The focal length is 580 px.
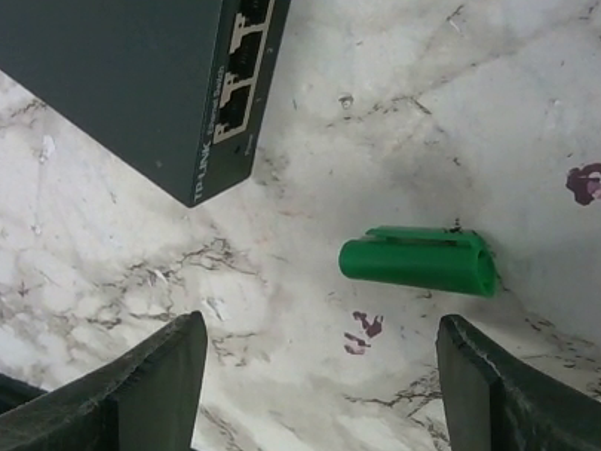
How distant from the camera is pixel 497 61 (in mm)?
122

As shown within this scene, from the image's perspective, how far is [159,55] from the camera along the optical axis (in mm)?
146

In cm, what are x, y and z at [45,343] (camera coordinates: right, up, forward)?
(-14.3, -6.6, 33.3)

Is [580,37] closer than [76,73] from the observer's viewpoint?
Yes

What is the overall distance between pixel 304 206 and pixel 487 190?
57 millimetres

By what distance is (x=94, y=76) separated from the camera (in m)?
0.164

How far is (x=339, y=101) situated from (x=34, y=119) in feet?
0.481

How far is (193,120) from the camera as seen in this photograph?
0.148 meters

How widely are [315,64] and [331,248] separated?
0.053 meters

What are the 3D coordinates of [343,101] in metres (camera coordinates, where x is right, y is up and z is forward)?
(0.011, 0.031, 0.149)

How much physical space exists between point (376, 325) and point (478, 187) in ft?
0.191

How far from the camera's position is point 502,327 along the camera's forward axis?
148 mm

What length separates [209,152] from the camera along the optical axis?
0.508ft

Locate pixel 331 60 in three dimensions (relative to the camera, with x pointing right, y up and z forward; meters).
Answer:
(0.008, 0.041, 0.147)

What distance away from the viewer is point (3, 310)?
349 mm

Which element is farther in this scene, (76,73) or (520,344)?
(76,73)

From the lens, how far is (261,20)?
0.141 metres

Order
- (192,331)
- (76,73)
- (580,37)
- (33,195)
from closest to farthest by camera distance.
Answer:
(580,37) → (192,331) → (76,73) → (33,195)

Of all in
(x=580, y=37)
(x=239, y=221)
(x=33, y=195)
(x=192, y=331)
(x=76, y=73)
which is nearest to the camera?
(x=580, y=37)

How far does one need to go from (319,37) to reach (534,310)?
8.6 centimetres

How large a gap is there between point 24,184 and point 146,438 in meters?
0.197

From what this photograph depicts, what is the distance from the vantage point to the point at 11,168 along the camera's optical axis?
0.883 ft
